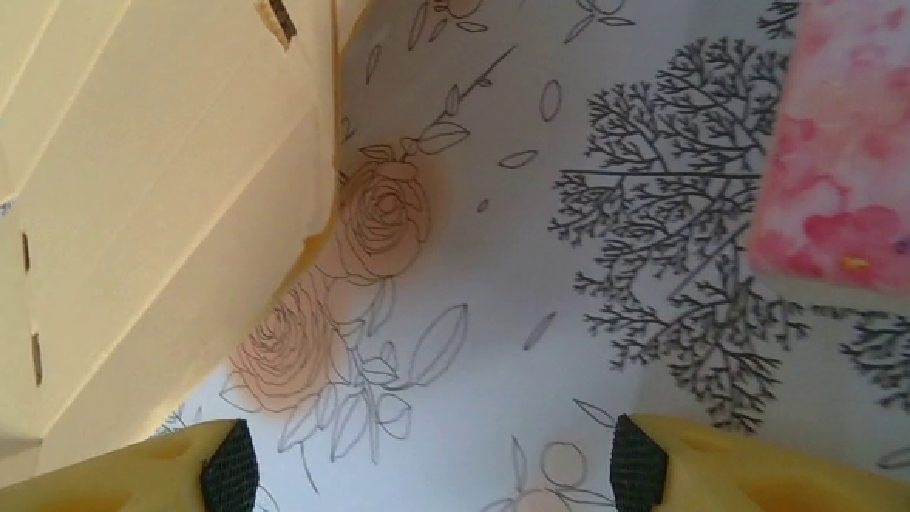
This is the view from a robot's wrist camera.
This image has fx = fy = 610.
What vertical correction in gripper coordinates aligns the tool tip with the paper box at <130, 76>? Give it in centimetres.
The gripper should go 3.1 cm up.
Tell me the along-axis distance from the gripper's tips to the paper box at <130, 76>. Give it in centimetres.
12.4 cm or so.
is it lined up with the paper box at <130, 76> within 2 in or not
No.
